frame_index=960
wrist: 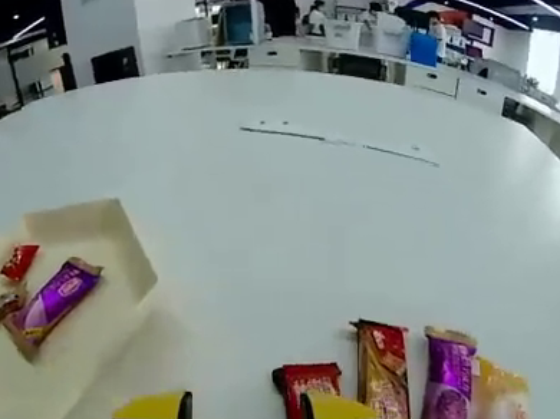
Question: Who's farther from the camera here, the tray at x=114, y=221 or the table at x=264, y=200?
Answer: The table.

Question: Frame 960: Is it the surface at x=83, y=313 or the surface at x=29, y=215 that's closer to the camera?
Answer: The surface at x=83, y=313.

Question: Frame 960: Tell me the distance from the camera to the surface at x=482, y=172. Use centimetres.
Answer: Approximately 36.7 centimetres.

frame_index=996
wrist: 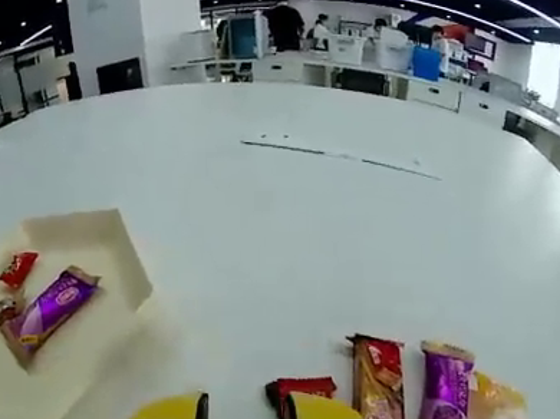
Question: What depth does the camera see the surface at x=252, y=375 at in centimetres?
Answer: Approximately 14.5 centimetres.

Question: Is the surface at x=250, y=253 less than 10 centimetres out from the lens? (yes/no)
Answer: No.

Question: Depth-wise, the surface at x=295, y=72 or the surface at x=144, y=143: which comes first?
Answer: The surface at x=144, y=143.

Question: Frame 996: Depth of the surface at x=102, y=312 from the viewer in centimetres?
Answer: Approximately 16.7 centimetres.

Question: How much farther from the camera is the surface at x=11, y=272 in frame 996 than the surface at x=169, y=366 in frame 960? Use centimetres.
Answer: 3.5 centimetres.

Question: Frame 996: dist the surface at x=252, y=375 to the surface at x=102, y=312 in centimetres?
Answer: Approximately 10.8 centimetres.

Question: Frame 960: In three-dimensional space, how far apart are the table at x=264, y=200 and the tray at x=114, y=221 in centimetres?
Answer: Approximately 13.5 centimetres.

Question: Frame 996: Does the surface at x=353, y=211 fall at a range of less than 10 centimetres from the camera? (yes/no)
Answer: No.

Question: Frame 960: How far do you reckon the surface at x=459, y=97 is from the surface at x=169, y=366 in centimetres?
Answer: Approximately 234.5 centimetres.

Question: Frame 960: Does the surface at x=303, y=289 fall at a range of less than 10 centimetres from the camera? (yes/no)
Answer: No.

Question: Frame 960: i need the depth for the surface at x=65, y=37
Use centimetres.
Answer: Approximately 231.2 centimetres.

